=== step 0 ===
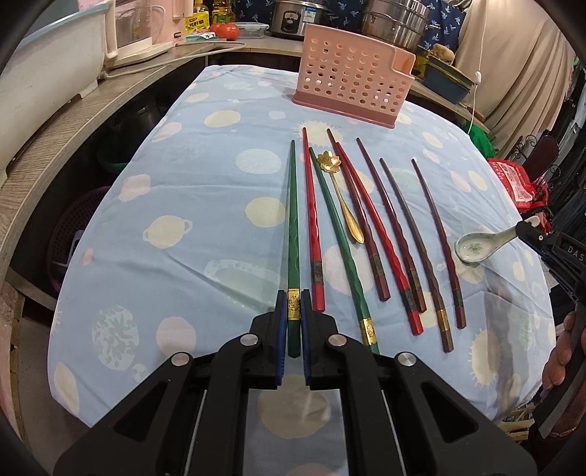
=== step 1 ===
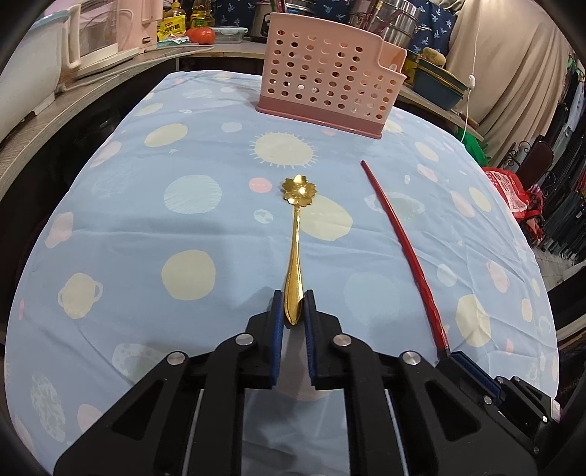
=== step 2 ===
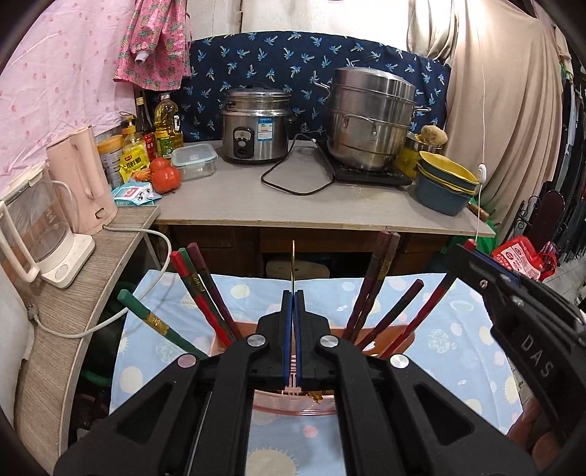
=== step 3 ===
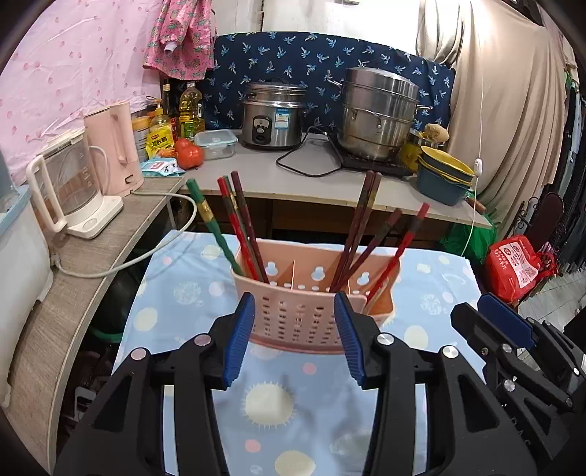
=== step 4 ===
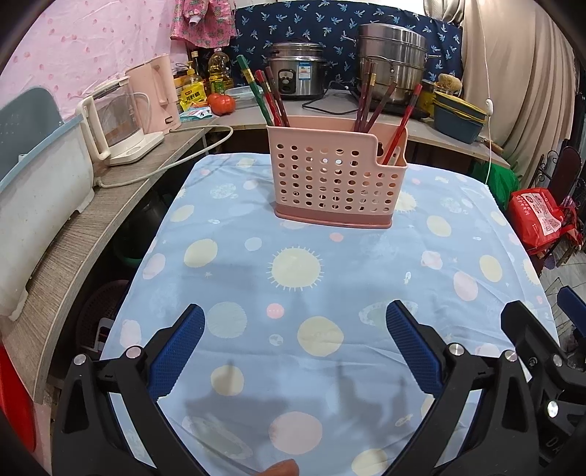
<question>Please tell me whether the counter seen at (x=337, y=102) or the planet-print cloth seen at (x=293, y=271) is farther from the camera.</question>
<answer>The counter.</answer>
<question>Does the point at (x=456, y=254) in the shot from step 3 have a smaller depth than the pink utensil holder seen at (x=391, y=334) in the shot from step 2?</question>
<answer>No.</answer>
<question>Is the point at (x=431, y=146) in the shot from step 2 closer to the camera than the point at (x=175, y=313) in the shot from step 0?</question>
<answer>No.</answer>
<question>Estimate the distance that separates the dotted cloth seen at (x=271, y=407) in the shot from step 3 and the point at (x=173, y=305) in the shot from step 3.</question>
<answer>230 millimetres.</answer>
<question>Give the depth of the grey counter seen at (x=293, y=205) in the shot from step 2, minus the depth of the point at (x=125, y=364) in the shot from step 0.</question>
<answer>459 millimetres.</answer>
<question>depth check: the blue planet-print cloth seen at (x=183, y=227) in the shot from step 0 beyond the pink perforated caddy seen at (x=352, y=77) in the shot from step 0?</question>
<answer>No.</answer>
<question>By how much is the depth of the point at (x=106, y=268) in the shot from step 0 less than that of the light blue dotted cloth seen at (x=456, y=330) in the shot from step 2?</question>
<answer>182 millimetres.</answer>
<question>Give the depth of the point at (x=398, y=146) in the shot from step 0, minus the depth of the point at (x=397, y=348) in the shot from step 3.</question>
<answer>234 millimetres.</answer>
